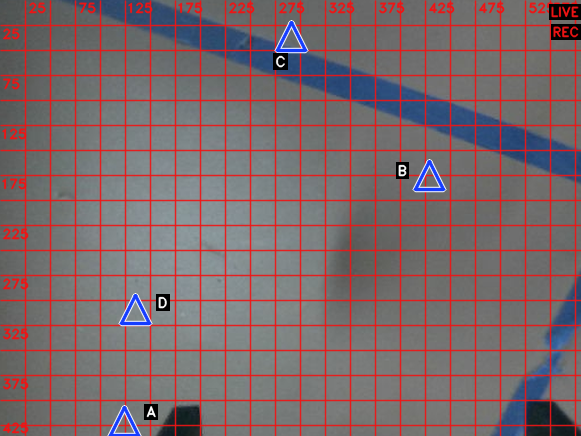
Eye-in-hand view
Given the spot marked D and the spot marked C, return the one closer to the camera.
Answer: The spot marked C
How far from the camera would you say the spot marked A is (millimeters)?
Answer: 225 mm
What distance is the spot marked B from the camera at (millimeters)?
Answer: 176 mm
